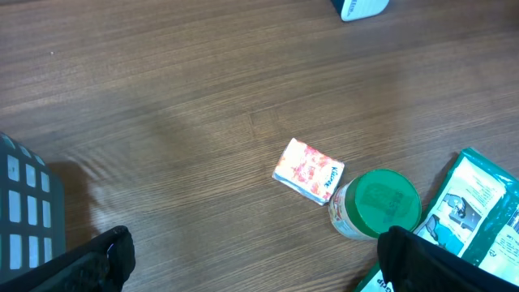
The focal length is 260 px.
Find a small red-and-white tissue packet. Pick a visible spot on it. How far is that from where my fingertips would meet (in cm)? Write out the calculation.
Where the fingertips would meet: pixel (257, 239), depth: about 9.5 cm
Small red-and-white tissue packet: pixel (306, 170), depth: about 31.6 cm
Forward = object depth - fingertip depth = 31.6 - 9.5 = 22.1 cm
Right of the fingertips: about 5.7 cm
Down from the fingertips: about -0.5 cm
Total distance = sqrt(forward^2 + right^2 + down^2) = sqrt(22.1^2 + 5.7^2 + (-0.5)^2) = 22.8 cm
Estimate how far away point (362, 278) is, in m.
0.302
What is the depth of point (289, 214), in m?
0.321
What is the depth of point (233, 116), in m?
0.364
